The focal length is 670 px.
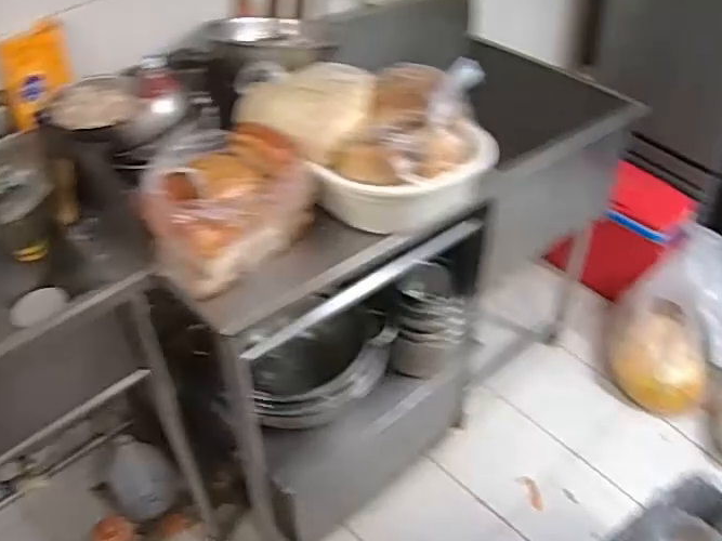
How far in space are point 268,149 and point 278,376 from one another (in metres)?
0.515

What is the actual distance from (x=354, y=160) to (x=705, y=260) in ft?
4.234

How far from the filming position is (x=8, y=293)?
1.145m

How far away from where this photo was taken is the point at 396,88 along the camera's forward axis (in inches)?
41.90

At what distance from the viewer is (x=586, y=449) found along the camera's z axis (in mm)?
1779

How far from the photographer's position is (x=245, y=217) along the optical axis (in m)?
0.910

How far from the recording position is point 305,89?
42.74 inches

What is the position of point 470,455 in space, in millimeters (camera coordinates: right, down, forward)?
(291, 480, 1699)

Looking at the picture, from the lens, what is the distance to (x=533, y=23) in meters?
1.889

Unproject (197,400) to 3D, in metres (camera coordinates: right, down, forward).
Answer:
(-0.353, 0.276, 1.398)

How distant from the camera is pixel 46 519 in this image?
4.966 ft

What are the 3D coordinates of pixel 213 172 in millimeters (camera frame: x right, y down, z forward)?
(-218, -151, 983)

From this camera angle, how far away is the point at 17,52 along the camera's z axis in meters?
1.071

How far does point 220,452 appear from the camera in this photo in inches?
55.32
